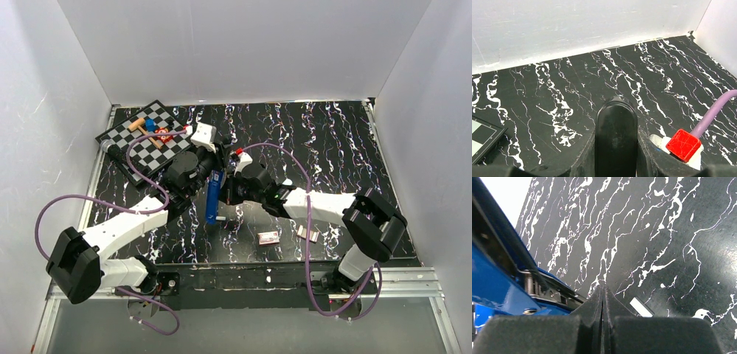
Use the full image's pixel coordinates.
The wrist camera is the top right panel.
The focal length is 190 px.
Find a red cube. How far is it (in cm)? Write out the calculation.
Pixel: (684, 143)
Edge pixels: (673, 136), (694, 153)
Size in pixels = sqrt((694 - 673)**2 + (153 - 136)**2) = 27 px
True size ~ 1.8 cm
Depth = focal length * true size / size in pixels = 190 * 1.8 / 27 = 12.7 cm
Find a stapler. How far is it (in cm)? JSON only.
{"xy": [616, 131], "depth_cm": 12.0}
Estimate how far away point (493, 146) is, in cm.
38.4
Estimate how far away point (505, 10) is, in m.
0.437
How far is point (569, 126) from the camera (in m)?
0.439
